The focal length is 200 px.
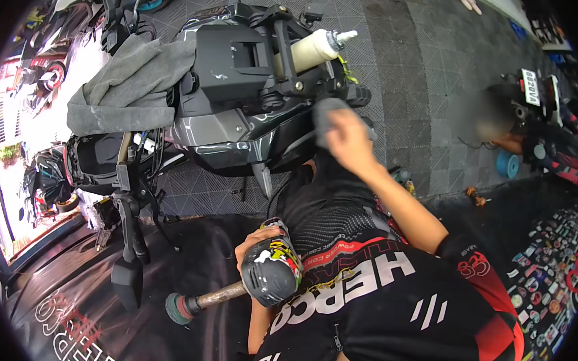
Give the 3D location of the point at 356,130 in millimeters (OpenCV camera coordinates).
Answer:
(130, -97, 368)

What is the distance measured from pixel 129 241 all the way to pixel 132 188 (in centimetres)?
11.0

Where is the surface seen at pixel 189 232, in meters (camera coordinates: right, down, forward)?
(-0.716, 0.369, 1.300)

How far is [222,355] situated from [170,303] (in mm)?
451

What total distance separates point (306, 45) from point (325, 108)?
0.137 metres

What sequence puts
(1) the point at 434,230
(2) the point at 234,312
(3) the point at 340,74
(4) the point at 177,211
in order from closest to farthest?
1. (1) the point at 434,230
2. (3) the point at 340,74
3. (2) the point at 234,312
4. (4) the point at 177,211

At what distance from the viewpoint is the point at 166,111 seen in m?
0.332

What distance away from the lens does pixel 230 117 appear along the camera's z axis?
393 millimetres

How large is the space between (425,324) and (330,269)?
6.80 inches

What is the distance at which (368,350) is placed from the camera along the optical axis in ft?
0.459

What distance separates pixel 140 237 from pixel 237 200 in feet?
3.862

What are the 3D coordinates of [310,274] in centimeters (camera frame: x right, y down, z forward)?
(3.3, 14.7, 29.2)

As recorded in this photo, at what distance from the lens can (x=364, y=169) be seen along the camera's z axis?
35.9 cm

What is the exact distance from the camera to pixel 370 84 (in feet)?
3.946

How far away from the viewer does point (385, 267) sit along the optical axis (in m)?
0.233

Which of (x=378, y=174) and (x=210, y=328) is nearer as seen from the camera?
(x=378, y=174)

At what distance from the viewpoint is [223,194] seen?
153.1 centimetres

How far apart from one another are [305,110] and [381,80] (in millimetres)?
1084

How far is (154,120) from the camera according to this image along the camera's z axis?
325 millimetres

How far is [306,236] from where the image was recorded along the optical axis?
38.6 centimetres

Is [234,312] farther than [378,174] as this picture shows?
Yes

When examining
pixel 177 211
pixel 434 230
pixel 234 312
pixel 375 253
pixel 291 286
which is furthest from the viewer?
pixel 177 211

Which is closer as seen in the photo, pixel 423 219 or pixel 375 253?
pixel 375 253
